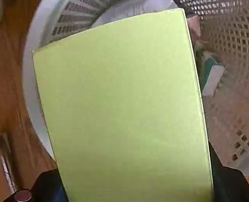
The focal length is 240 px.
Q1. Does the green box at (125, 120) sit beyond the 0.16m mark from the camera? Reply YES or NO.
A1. NO.

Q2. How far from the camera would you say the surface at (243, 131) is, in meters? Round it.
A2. About 0.24m.

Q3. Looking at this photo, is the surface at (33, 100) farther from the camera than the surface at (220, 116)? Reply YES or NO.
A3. NO.

